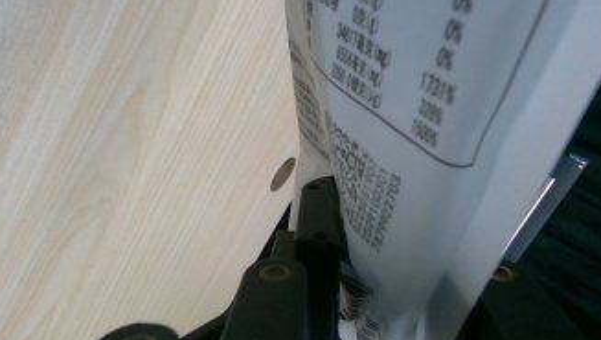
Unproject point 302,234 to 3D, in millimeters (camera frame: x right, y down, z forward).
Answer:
(1, 14, 86)

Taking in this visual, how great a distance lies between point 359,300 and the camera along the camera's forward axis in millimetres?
88

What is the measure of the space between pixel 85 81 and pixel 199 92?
0.08 m

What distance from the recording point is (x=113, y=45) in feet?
0.65

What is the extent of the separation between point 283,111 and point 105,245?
200 millimetres

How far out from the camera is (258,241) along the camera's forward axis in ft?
1.79

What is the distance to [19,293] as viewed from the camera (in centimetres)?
23.2

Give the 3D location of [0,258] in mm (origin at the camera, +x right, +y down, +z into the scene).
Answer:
(-151, 45, 210)

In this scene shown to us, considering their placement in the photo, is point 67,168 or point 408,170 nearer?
point 408,170

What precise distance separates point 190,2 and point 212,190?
173mm

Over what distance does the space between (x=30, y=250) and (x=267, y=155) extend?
233mm

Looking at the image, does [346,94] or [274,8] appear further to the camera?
[274,8]

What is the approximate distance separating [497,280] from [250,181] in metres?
0.36

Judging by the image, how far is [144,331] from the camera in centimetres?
6.4

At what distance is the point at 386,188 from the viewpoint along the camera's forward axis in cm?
7.0

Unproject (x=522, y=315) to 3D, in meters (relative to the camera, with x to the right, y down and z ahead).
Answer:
(0.035, 0.023, 0.060)

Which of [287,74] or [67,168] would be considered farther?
[287,74]

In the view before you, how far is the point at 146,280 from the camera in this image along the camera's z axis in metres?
0.34

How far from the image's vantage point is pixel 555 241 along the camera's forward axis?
189.4 centimetres

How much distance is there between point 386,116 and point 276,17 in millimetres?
258

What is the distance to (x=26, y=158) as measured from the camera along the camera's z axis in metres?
0.19

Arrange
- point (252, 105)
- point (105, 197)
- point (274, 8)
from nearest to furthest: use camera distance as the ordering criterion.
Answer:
1. point (105, 197)
2. point (274, 8)
3. point (252, 105)

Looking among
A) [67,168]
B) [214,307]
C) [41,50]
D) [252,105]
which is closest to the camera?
[41,50]
